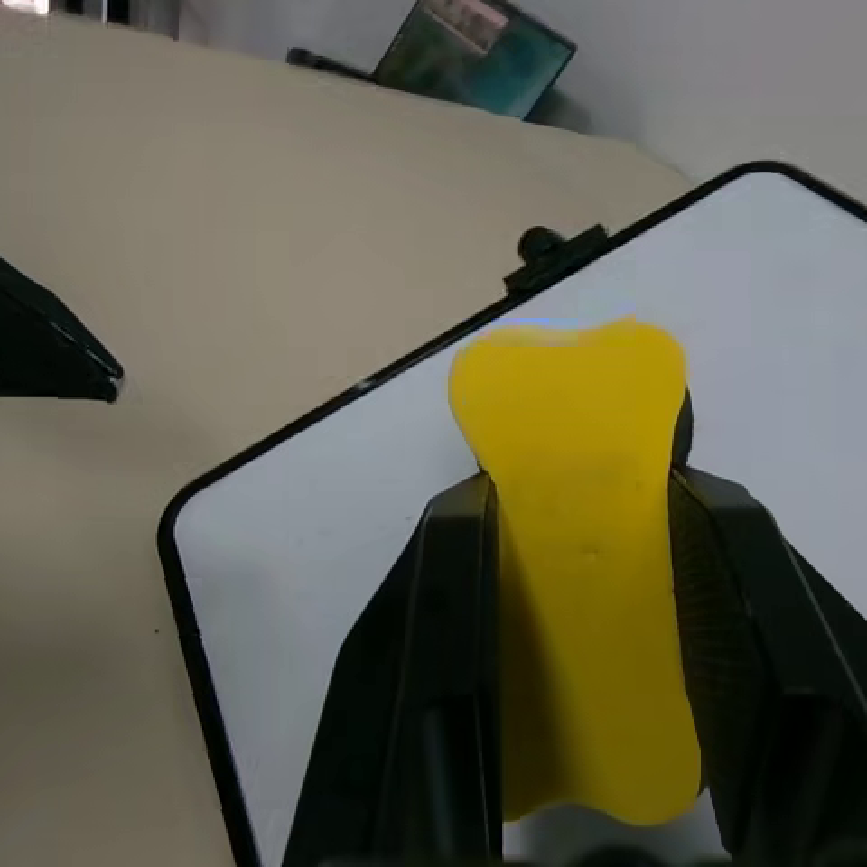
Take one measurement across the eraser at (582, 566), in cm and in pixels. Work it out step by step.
True size ≈ 6.5 cm
Edges: (563, 331), (602, 811)
Size in the image = √((602 − 563)² + (811 − 331)²) = 482 px
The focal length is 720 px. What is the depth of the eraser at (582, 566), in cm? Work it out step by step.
Distance = focal length × true size / size in the image = 720 × 6.5 / 482 = 9.7 cm
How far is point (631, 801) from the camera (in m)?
0.086
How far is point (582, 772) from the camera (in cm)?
8.8
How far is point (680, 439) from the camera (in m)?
0.103
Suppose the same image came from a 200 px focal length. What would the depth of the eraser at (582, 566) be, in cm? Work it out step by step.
Distance = focal length × true size / size in the image = 200 × 6.5 / 482 = 2.7 cm
